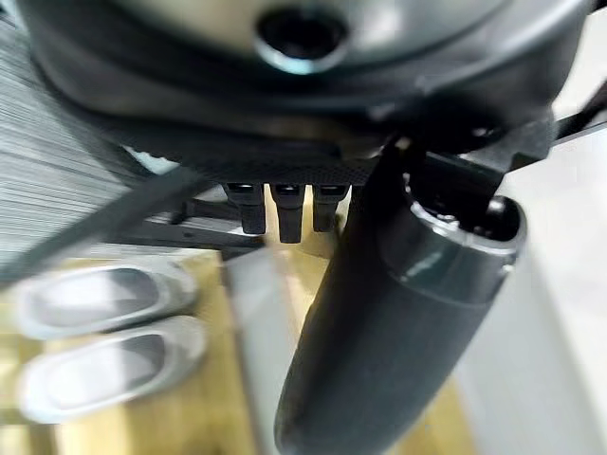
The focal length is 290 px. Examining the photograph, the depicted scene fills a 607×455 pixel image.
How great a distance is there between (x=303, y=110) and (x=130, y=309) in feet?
1.535

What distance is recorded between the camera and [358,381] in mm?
70

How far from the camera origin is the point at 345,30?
0.131 feet

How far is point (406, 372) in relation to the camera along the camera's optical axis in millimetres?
66

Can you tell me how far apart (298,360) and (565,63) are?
0.090 meters

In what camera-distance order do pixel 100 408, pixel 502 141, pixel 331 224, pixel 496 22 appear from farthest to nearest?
1. pixel 100 408
2. pixel 331 224
3. pixel 502 141
4. pixel 496 22

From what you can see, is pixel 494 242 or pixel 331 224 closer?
pixel 494 242

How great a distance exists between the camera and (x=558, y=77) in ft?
0.158

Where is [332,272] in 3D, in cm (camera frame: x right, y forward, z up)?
(0.4, 7.3, -0.8)

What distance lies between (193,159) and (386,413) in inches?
3.06

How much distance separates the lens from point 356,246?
0.064 m

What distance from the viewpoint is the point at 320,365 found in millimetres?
76

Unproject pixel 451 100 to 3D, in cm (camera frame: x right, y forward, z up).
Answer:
(2.3, 4.8, 2.4)

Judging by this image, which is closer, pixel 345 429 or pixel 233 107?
pixel 233 107

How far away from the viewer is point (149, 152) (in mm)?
62

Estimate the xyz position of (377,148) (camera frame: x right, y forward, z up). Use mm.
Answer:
(12, 59, 19)

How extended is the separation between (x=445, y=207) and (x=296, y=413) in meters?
0.074

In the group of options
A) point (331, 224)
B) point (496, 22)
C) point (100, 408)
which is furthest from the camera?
point (100, 408)

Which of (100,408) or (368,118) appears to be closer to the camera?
(368,118)

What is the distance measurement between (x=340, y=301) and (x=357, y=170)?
0.033 meters

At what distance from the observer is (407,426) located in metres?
0.078

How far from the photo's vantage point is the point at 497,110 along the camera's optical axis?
5.1 centimetres

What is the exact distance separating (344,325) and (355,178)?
39mm
